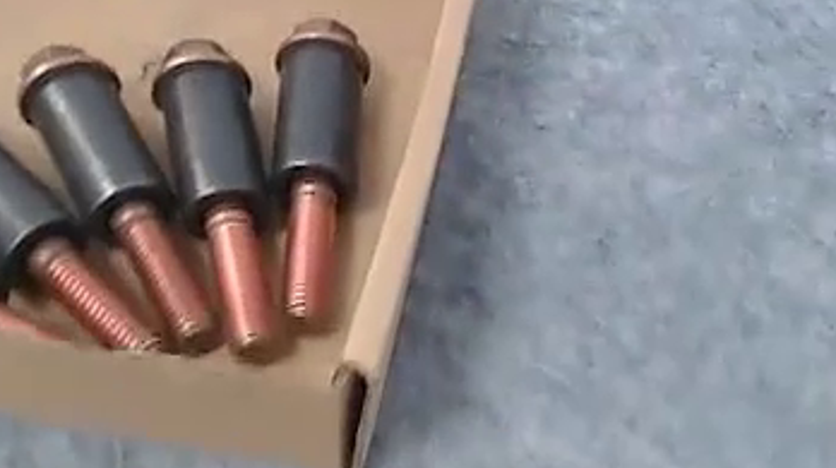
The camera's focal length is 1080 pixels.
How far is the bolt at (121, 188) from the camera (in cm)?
22.8
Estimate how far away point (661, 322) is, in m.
0.222
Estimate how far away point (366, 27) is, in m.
0.268
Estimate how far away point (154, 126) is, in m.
0.241
